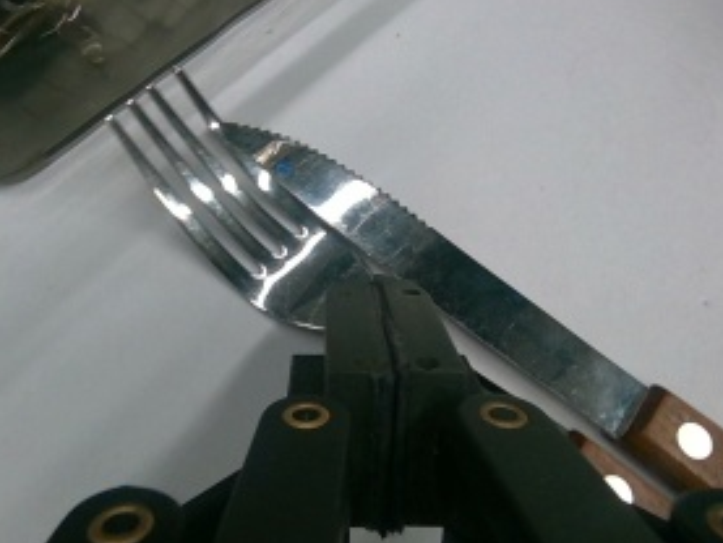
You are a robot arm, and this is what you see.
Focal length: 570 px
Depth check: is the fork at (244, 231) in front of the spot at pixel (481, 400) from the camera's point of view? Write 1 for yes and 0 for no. 0
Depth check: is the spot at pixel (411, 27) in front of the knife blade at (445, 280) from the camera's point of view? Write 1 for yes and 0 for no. 0
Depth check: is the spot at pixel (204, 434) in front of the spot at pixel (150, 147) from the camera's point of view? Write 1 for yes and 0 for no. 1
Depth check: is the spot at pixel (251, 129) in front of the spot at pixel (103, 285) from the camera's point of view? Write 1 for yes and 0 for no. 0
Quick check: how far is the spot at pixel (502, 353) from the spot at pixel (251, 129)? 7.6cm
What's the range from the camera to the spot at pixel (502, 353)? 11.2cm
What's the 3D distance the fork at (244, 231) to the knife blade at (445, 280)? 4.5cm
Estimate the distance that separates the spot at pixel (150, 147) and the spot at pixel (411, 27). 7.9cm
